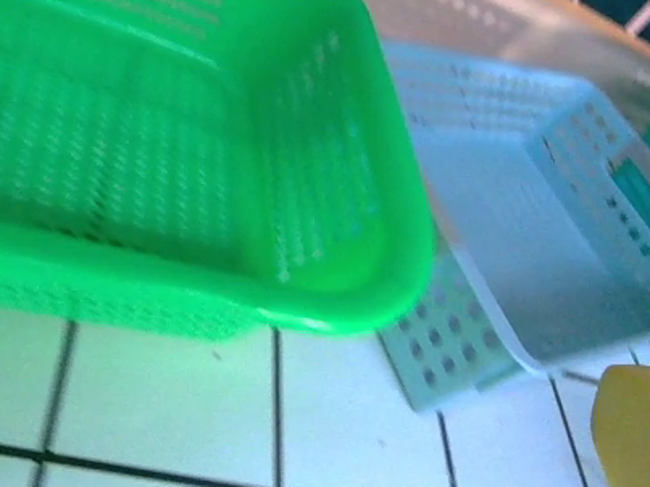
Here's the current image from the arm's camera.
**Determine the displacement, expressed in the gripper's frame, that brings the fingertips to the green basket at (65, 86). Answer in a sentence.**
Shift 113 millimeters to the left, 45 millimeters down and 260 millimeters forward.

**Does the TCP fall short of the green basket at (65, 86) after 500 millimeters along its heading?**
No.

